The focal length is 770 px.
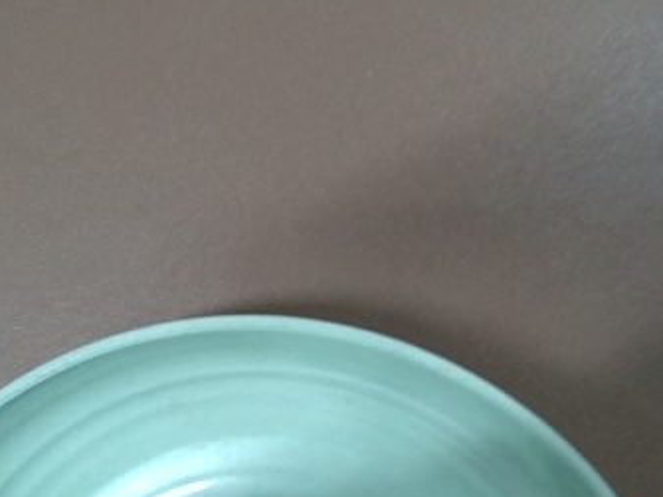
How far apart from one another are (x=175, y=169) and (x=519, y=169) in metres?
0.09

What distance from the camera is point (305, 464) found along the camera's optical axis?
18.5cm

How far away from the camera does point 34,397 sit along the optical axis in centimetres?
16.9

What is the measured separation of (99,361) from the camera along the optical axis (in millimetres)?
166

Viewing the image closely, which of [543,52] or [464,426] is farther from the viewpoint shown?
[543,52]

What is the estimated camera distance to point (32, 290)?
0.639 feet

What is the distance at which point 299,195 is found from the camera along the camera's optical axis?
194mm

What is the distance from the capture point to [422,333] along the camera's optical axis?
190 mm

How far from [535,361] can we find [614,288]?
0.087ft

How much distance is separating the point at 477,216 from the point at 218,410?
80 millimetres

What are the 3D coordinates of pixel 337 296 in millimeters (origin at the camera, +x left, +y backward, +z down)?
(-2, -192, 12)

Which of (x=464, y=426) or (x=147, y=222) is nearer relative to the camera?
(x=464, y=426)

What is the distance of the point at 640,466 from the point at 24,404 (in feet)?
0.48

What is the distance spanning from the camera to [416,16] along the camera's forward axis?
196mm

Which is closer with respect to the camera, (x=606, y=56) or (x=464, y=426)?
(x=464, y=426)

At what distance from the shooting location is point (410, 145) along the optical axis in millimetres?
194

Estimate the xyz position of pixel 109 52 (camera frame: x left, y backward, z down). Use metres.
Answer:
(0.055, -0.199, -0.048)

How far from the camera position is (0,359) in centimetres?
19.4

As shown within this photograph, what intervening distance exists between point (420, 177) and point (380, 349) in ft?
0.17

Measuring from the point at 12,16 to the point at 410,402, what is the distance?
0.14 metres

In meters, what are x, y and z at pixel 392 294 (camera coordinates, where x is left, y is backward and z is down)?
(-0.015, -0.191, 0.012)
